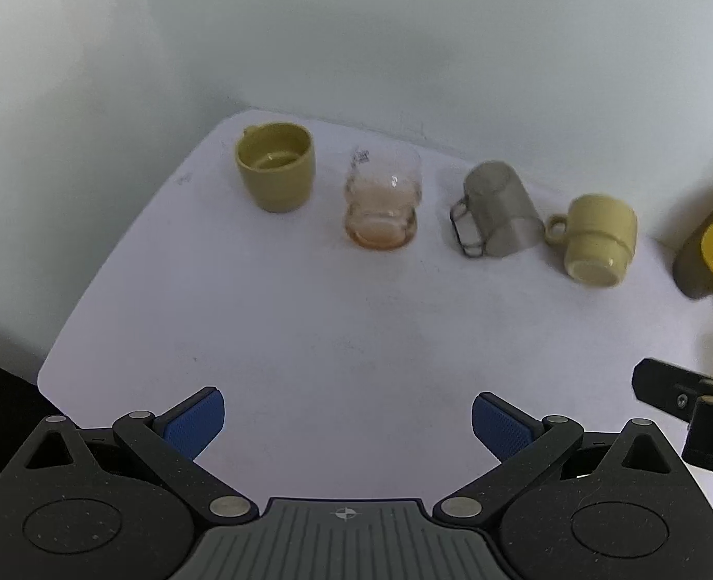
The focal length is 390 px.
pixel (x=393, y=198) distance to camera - 386 mm
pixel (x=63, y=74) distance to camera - 491 mm
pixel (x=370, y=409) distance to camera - 355 mm
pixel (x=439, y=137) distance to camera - 484 mm
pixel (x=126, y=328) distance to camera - 383 mm
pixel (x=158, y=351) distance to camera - 373 mm
